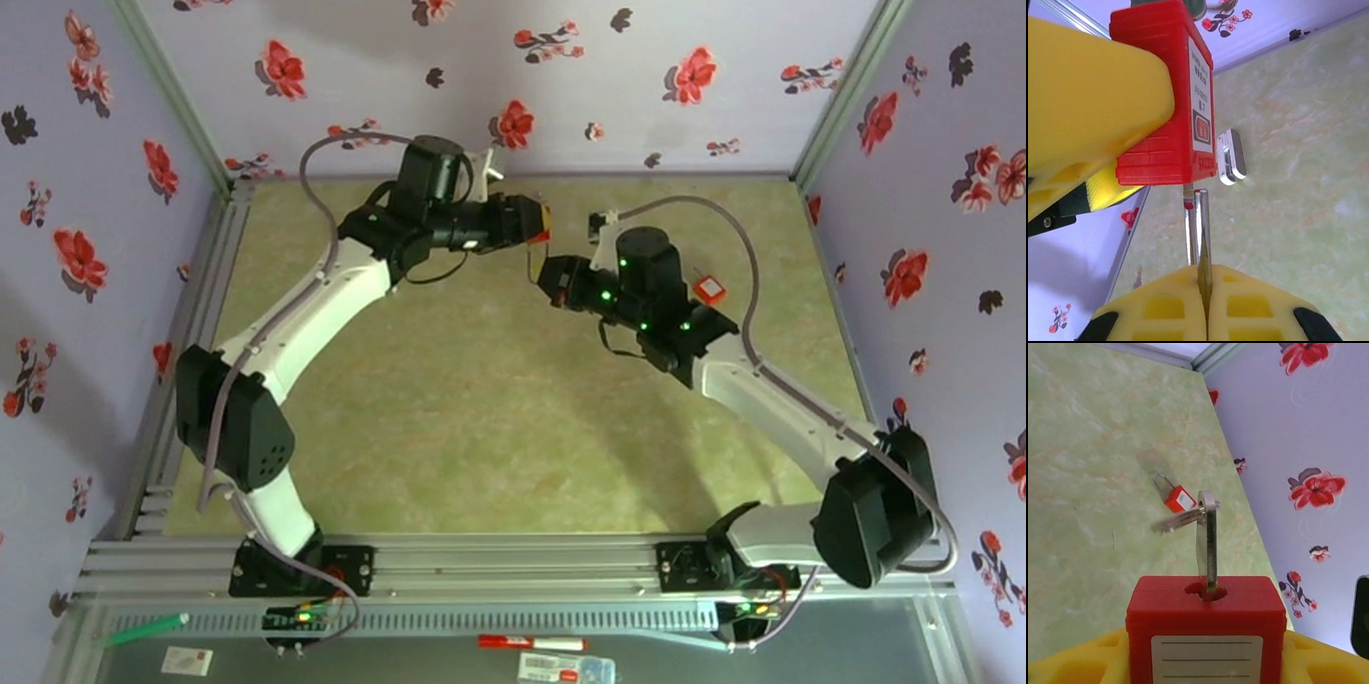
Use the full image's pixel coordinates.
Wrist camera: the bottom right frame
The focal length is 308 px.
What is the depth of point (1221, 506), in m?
0.612
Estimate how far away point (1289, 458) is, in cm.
65.8
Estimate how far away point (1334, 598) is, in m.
0.672
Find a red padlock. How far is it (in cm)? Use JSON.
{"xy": [1204, 648], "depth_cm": 6.6}
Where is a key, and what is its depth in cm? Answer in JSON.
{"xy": [1206, 538], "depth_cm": 7.7}
